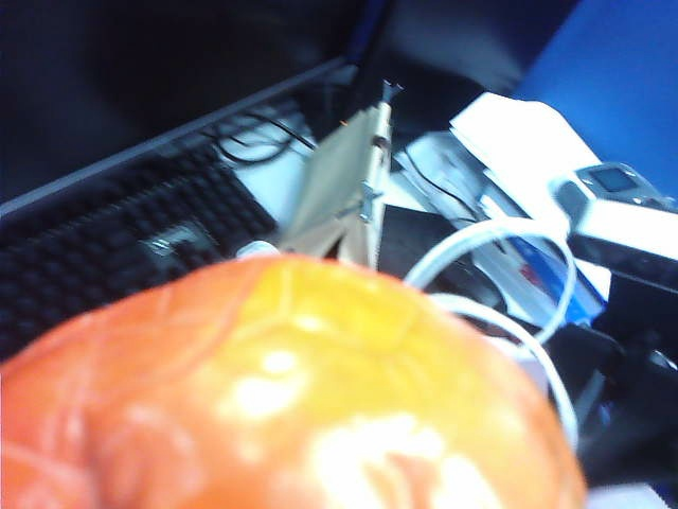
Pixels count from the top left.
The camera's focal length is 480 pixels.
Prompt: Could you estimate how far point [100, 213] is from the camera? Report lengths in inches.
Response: 18.9 inches

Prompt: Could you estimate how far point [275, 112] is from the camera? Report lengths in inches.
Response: 28.8 inches

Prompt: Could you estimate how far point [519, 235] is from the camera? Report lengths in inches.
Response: 27.5 inches

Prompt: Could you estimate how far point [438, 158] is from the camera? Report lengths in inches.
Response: 32.0 inches

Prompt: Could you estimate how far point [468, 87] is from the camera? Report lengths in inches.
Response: 30.4 inches

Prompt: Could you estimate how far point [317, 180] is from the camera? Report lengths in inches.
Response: 24.5 inches

